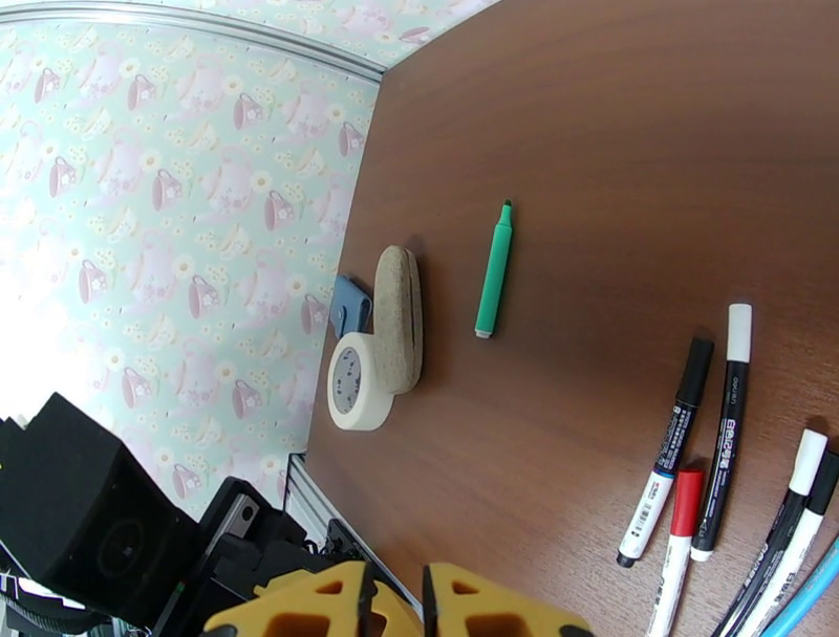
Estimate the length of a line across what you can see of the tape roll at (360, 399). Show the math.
Actual size: about 11.1 cm
Edge pixels: (360, 333), (360, 430)
Apparent size = 430 - 333 = 97 px
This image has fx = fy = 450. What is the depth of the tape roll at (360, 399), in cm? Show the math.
Depth = focal length * actual size / apparent size = 450 * 11.1 / 97 = 51.5 cm
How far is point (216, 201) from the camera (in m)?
0.627
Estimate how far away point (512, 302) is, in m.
0.361
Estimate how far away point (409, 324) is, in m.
0.449
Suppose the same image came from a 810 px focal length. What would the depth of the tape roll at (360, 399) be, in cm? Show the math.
Depth = focal length * actual size / apparent size = 810 * 11.1 / 97 = 92.7 cm
